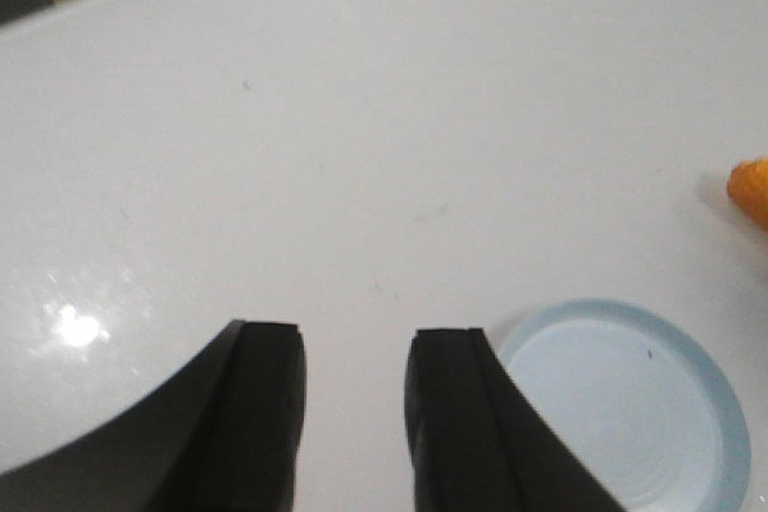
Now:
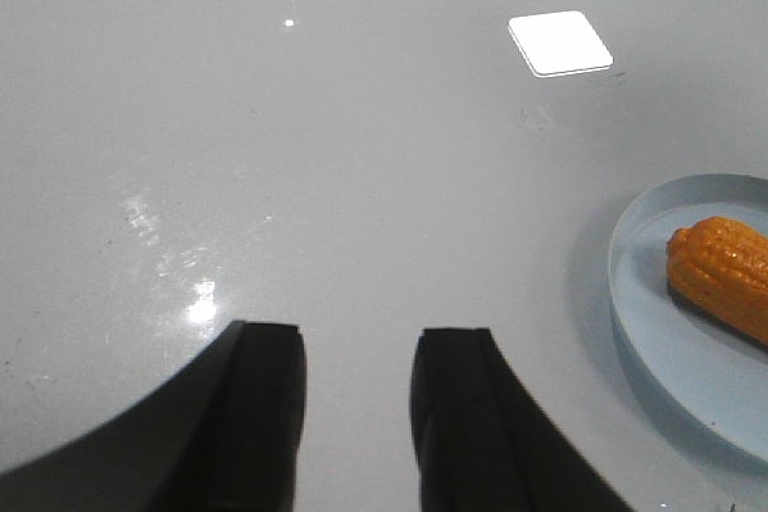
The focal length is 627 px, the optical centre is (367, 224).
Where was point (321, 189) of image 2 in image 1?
hidden
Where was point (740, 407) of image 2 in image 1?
out of view
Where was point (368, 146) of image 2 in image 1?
hidden
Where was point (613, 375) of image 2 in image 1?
out of view
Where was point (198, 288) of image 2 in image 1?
out of view
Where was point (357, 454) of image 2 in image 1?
out of view
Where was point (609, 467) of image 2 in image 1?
out of view
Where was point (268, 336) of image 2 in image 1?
on the gripper
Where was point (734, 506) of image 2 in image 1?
out of view
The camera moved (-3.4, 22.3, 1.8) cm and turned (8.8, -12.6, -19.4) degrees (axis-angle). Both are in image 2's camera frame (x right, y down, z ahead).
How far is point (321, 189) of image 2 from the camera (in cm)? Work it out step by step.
In image 1: hidden, so can't triangulate
Estimated depth ≈ 40.1 cm
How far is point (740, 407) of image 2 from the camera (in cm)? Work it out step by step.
In image 1: out of view, so can't triangulate
Estimated depth ≈ 32.8 cm
